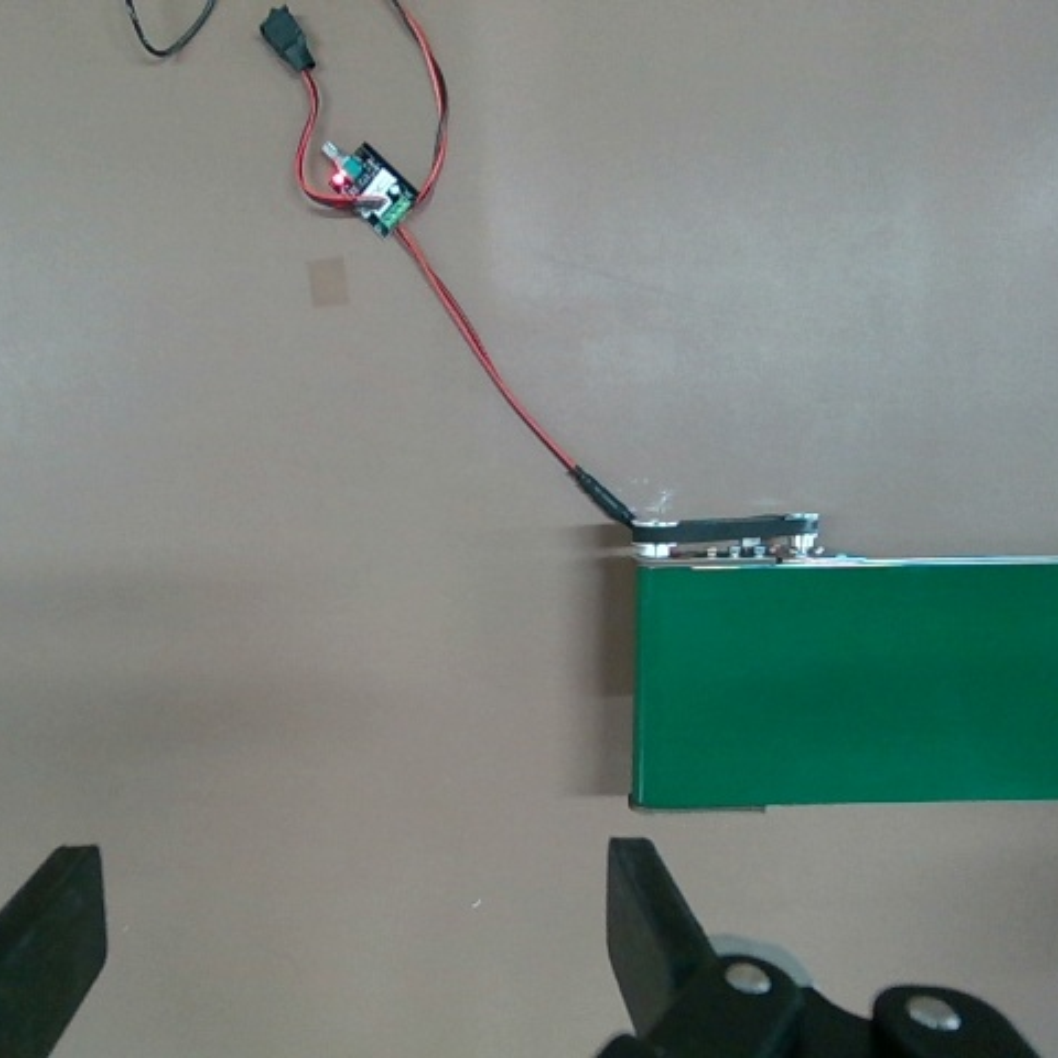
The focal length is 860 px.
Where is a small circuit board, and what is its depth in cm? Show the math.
Pixel: (366, 175)
Endpoints: (328, 143), (402, 216)
Apparent span = √((402 − 328)² + (216 − 143)²) = 104 px
Physical span ≈ 6.5 cm
Depth = focal length × physical span ÷ apparent span = 860 × 6.5 ÷ 104 = 53.8 cm
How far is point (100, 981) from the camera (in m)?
0.613
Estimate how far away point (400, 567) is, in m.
0.571
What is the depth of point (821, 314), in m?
0.546
